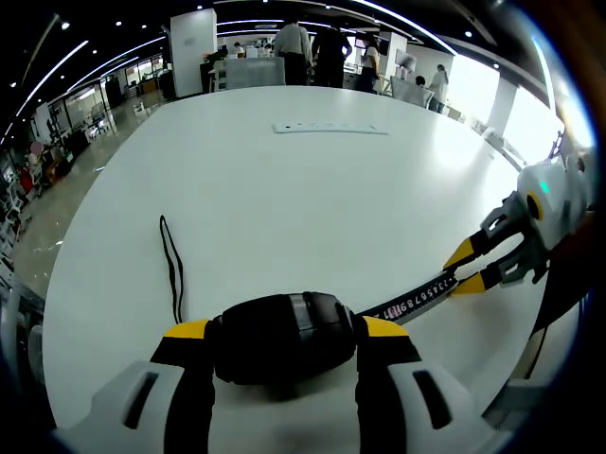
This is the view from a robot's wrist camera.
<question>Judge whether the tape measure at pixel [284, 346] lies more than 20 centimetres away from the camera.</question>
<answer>No.</answer>
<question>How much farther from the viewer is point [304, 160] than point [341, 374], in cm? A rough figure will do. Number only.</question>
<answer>19</answer>
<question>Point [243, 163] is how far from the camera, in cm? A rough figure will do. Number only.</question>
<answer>30</answer>
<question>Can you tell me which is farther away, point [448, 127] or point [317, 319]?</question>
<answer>point [448, 127]</answer>
